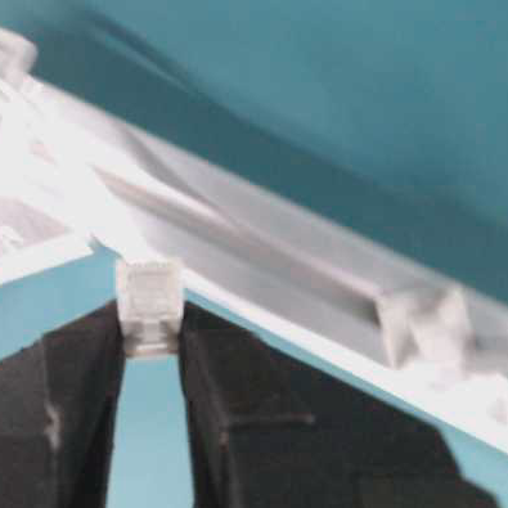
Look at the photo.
grip width for the small white plug:
0.012 meters
depth at the small white plug:
0.148 meters
the small white plug estimated length:
0.017 meters
